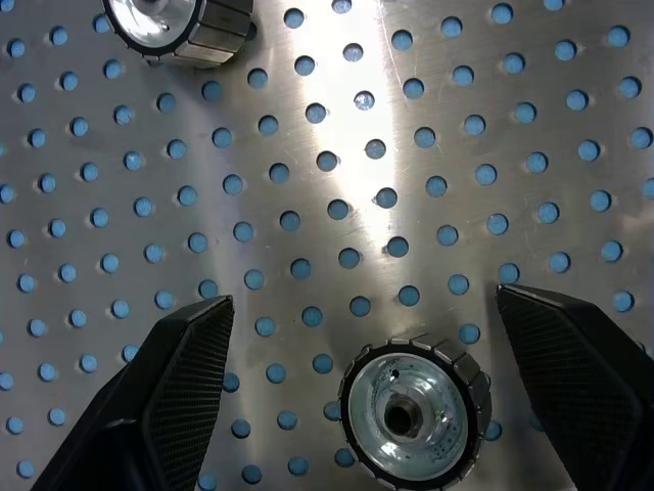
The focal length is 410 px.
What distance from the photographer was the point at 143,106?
0.138 m

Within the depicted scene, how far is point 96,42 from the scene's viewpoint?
5.46 inches

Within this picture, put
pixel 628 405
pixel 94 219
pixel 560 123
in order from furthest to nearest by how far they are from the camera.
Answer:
pixel 94 219, pixel 560 123, pixel 628 405

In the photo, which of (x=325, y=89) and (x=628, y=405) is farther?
(x=325, y=89)

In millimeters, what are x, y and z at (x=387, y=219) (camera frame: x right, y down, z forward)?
(19, -9, 127)

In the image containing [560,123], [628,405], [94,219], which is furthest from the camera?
[94,219]

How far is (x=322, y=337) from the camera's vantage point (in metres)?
0.130

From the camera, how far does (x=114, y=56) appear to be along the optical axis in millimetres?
138

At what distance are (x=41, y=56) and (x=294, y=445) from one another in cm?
16.1

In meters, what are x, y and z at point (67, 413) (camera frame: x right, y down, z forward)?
(-0.094, 0.060, 0.146)

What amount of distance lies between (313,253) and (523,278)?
65 mm

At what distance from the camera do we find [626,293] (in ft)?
0.387

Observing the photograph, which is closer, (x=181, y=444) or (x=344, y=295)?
(x=181, y=444)

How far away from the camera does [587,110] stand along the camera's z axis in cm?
11.8

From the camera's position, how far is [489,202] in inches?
4.81

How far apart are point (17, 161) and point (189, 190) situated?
6.7 centimetres

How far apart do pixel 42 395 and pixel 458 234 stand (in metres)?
0.157

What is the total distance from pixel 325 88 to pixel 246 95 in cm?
2.6

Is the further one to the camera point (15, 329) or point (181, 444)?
point (15, 329)

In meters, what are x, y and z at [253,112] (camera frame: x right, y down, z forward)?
(-0.024, -0.045, 0.132)

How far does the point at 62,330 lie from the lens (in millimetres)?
145

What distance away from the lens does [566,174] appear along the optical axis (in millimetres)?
119

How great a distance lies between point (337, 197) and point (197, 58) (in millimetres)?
62
